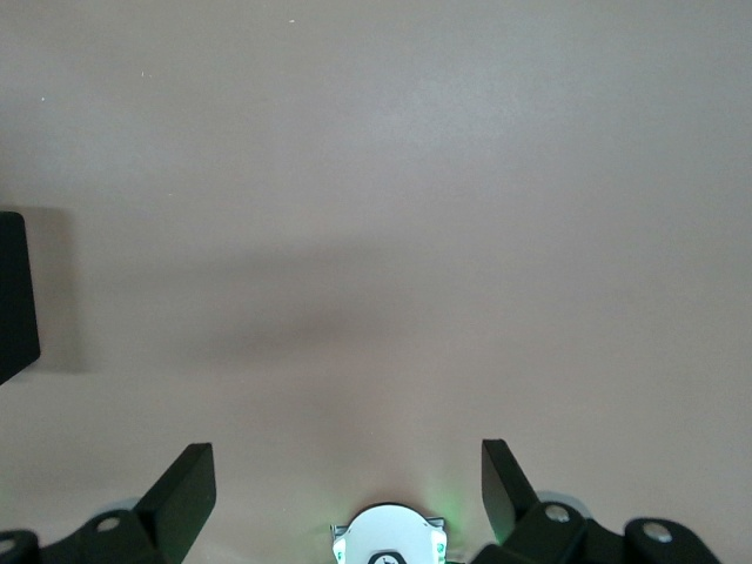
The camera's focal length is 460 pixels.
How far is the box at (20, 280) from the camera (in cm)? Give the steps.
Physical size ≈ 22.2 cm
Edges: (20, 214), (20, 371)
Size in pixels = 371 − 214 = 157 px
Depth = focal length × physical size ÷ size in pixels = 460 × 22.2 ÷ 157 = 65.0 cm
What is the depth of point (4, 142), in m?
0.61
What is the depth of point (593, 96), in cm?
58.4
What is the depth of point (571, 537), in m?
0.10
